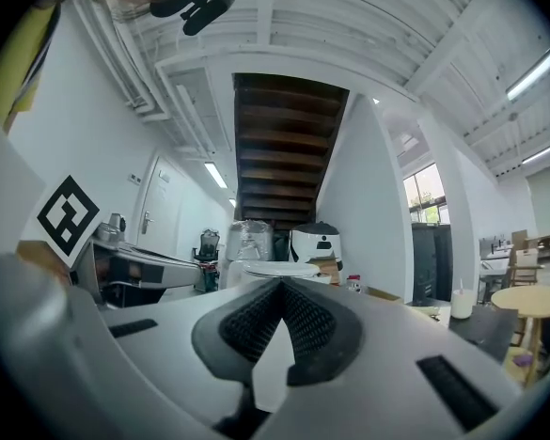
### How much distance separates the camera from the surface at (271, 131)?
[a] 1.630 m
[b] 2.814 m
[a] 1.630 m

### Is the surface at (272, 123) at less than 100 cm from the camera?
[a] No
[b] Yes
[a] No

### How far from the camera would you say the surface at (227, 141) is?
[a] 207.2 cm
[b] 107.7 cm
[a] 207.2 cm

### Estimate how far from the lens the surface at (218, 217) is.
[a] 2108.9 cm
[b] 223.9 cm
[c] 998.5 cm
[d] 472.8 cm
[d] 472.8 cm

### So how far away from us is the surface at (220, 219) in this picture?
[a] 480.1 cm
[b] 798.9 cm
[a] 480.1 cm

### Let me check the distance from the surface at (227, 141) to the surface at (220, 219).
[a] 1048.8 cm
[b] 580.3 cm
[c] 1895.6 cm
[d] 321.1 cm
[d] 321.1 cm

